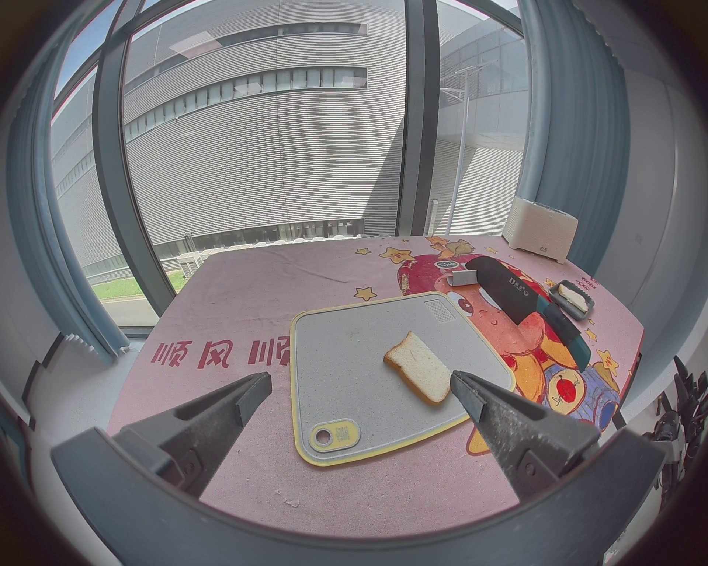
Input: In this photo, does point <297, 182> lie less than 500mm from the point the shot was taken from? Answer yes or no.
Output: no
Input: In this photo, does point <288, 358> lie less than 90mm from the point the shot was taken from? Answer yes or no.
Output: no
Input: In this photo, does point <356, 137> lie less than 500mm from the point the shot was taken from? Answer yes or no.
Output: no
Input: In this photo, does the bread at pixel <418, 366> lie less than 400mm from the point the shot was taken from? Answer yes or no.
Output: yes
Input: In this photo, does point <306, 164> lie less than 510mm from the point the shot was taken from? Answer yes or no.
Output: no
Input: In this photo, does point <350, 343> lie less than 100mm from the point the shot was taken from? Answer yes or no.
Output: no
